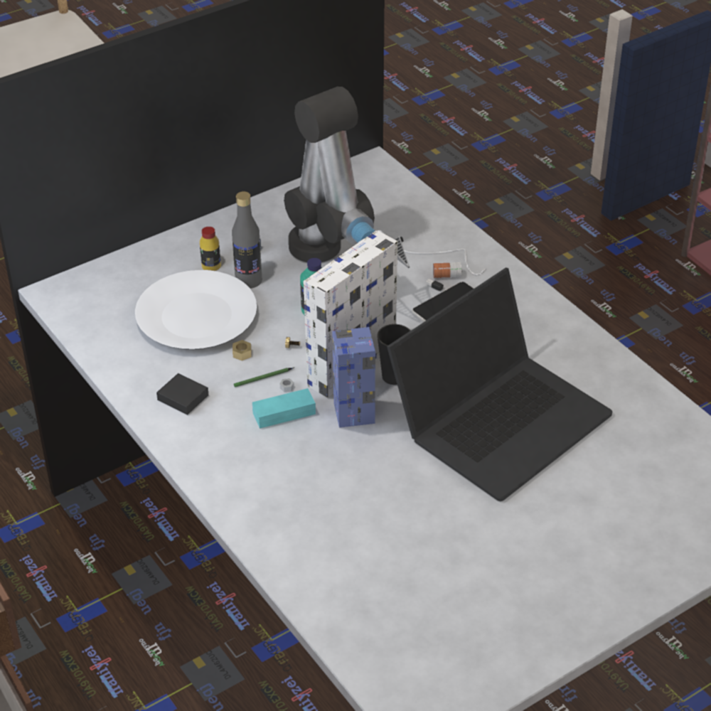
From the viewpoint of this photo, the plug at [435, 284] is 11ft away.
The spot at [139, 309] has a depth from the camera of 11ft.
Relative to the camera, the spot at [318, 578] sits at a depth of 9ft.
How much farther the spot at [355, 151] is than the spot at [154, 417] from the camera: 2ft.
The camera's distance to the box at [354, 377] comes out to 10ft.
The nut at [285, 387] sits 10ft from the camera.
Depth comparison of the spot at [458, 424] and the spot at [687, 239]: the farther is the spot at [687, 239].
